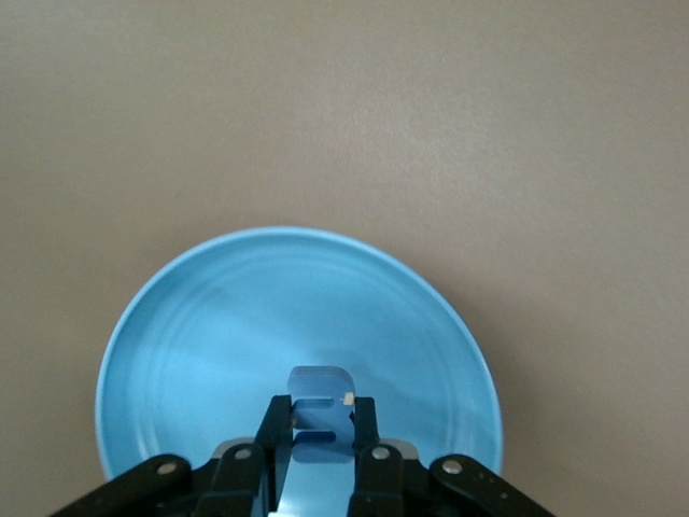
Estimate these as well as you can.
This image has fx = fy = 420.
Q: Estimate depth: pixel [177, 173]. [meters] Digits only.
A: 0.216
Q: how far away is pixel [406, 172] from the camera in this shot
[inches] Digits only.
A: 8.0
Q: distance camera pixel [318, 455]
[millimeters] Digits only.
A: 145
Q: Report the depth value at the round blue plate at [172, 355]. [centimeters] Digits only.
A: 21.6
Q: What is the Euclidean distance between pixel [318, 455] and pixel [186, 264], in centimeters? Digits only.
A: 10.4
